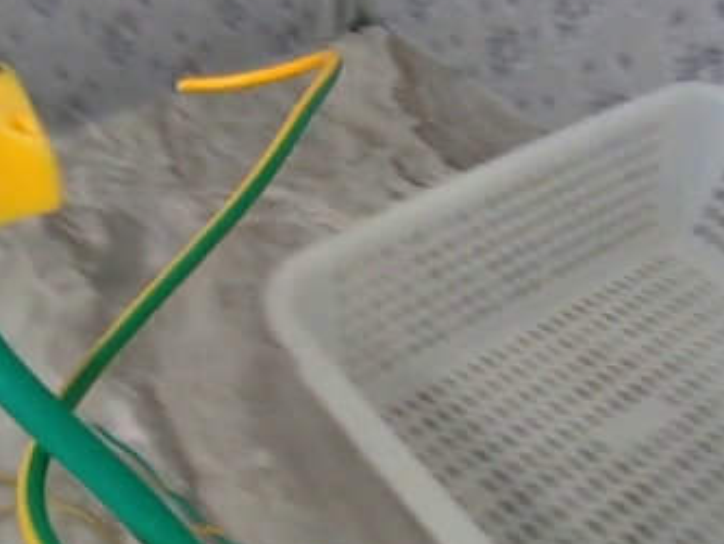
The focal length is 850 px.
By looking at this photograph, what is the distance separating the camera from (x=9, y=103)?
0.635ft

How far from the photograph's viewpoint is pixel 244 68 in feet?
2.750

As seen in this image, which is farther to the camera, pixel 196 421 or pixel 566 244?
pixel 566 244

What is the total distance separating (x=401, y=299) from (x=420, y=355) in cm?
4.5

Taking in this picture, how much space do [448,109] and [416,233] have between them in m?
0.286

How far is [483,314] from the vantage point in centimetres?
52.0

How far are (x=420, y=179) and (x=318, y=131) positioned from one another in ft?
0.325

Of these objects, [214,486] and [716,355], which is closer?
[214,486]

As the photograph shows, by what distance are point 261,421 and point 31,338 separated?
16.1 cm

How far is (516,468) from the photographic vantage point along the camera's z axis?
1.506ft

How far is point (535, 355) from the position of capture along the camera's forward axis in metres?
0.517

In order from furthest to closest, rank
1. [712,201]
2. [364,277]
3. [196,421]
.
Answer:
1. [712,201]
2. [196,421]
3. [364,277]

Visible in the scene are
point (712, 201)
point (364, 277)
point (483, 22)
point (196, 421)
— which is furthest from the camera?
point (483, 22)

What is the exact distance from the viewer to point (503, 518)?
0.437 metres

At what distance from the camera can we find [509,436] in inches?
18.66

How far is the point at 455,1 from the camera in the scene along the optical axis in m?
0.747

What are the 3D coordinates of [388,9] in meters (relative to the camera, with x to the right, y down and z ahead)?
(0.024, -0.254, 0.831)

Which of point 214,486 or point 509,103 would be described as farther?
point 509,103

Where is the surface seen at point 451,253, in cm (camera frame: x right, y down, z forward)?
(4.9, -1.0, 48.2)

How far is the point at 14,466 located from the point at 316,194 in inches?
11.40

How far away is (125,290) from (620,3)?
0.393m

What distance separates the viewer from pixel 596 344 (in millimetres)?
524

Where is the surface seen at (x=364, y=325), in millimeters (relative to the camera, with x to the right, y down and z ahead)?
(0, 29, 462)
